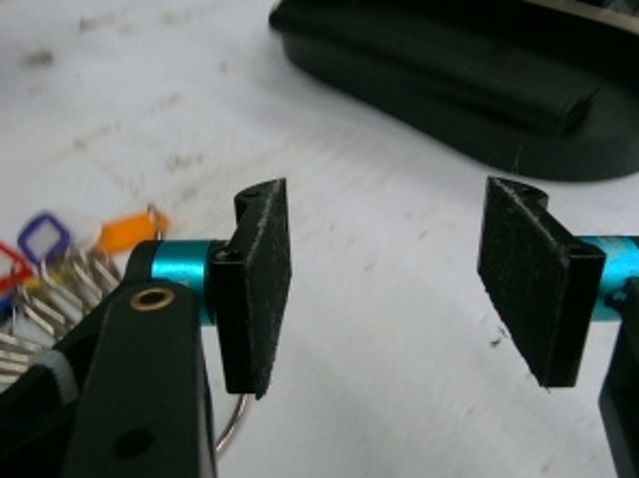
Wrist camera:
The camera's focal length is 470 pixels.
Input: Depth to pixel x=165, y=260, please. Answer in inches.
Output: 3.4 in
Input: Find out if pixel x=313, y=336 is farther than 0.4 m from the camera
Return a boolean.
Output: False
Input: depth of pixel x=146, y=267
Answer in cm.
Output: 8.7 cm
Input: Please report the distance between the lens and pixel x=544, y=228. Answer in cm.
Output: 8.5 cm
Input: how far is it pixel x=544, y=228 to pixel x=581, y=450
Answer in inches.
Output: 4.3 in
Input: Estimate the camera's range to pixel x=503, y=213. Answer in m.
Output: 0.100 m
